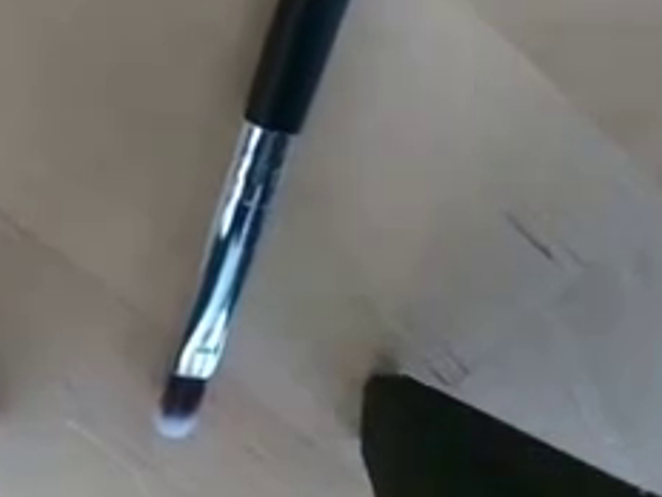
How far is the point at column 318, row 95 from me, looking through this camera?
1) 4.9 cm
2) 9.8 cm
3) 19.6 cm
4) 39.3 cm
2
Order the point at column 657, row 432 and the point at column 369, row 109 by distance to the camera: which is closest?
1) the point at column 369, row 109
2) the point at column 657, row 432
1
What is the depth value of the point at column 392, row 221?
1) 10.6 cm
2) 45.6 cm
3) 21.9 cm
1
